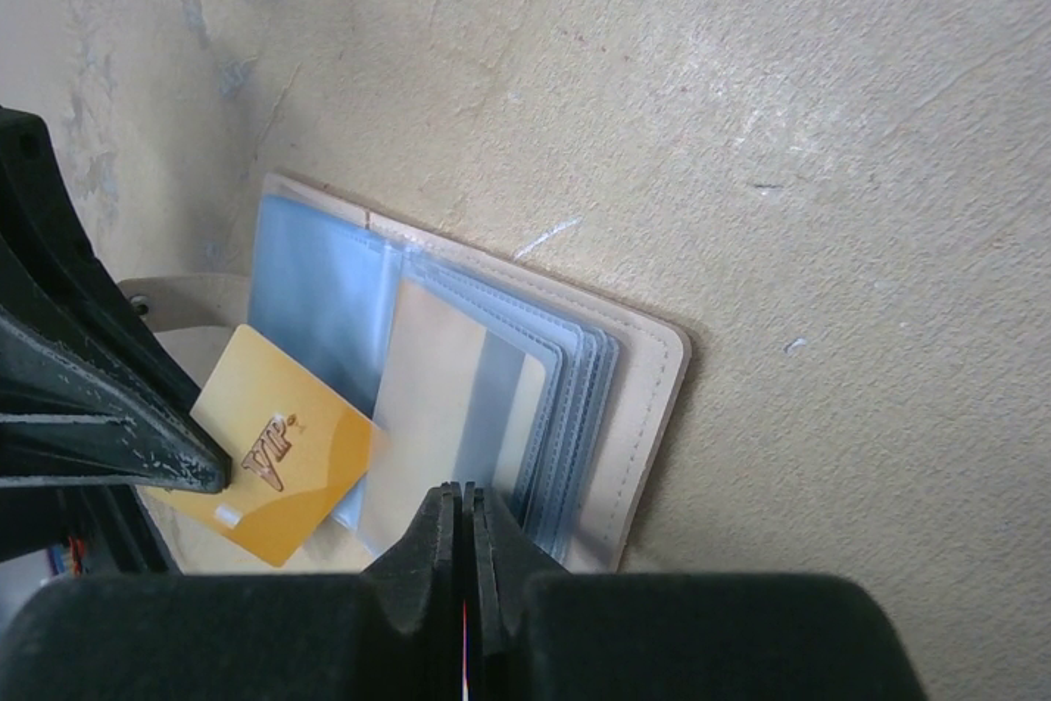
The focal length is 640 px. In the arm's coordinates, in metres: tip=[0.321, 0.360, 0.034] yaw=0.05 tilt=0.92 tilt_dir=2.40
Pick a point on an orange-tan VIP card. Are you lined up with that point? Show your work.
Orange-tan VIP card: pixel (296, 436)
Where the gripper would land, going straight down: (529, 485)
Error right in the image ≈ -0.070 m
Error up in the image ≈ 0.005 m
Image right, in the arm's axes = (cos(yaw), sin(yaw)) = (cos(0.05), sin(0.05)) = (0.999, 0.050)
Image up, in the arm's axes = (-sin(yaw), cos(yaw)) = (-0.050, 0.999)
Move = error right × image right + error up × image up = -0.070 × (0.999, 0.050) + 0.005 × (-0.050, 0.999) = (-0.070, 0.001) m
Target = tip + move = (0.321, 0.360) + (-0.070, 0.001) = (0.251, 0.361) m
Distance to move = √((-0.070)² + 0.001²) = 0.070 m
Lined up (within 0.02 m)? 0.070 ≥ 0.02, so no
